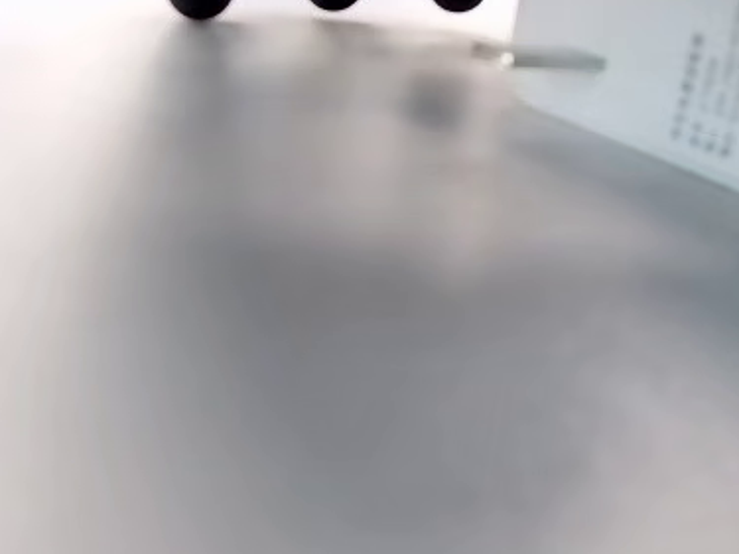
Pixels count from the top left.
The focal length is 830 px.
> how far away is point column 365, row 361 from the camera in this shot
4.6 cm
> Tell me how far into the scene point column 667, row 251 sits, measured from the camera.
6.5 cm
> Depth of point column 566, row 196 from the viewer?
7.5 cm
